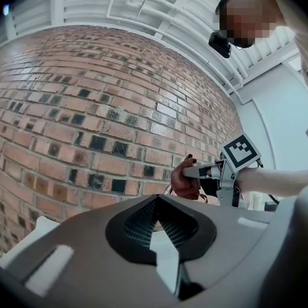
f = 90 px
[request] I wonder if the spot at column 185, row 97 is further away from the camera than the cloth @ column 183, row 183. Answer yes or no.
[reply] yes
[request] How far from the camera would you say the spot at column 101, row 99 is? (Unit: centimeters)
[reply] approx. 29.9 centimeters
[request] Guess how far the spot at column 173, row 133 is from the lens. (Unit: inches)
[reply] approx. 16.3 inches
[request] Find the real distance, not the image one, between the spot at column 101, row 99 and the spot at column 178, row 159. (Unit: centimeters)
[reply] approx. 41.2 centimeters
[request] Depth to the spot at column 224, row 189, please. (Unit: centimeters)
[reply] approx. 16.6 centimeters
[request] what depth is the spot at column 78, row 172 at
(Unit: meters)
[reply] approx. 0.234 meters
